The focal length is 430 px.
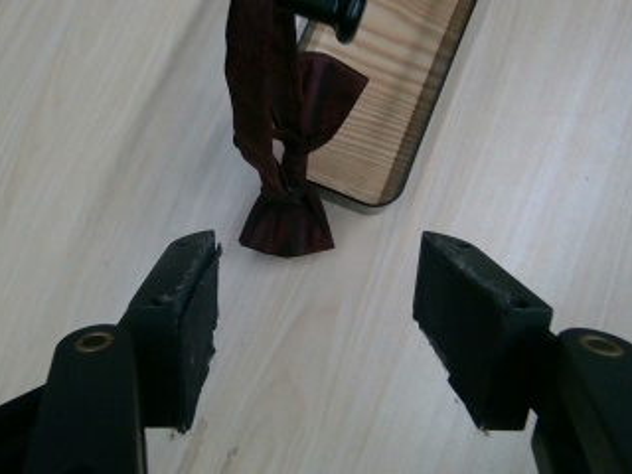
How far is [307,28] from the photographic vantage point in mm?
302

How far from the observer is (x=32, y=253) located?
290 millimetres

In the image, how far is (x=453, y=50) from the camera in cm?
30.1

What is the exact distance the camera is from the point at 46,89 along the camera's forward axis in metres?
0.309

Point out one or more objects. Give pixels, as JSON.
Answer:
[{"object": "dark maroon cloth bow tie", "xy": [281, 157]}]

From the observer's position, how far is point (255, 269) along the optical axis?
0.288m

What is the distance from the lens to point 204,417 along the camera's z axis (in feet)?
0.901

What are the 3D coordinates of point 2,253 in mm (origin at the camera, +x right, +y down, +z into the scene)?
(-226, 12, 290)

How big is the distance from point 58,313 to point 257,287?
0.465 feet

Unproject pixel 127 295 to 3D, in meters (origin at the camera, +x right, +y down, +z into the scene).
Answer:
(-0.131, 0.040, 0.286)

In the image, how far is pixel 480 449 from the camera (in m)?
0.272

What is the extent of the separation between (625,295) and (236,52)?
286 mm

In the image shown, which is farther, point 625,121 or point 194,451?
point 625,121

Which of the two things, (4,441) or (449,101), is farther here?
(449,101)

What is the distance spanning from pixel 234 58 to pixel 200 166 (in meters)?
0.180

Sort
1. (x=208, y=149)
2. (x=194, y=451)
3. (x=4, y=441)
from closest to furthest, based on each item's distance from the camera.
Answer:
(x=4, y=441), (x=194, y=451), (x=208, y=149)

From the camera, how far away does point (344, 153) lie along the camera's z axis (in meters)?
0.291

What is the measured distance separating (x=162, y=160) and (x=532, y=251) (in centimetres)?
25.8
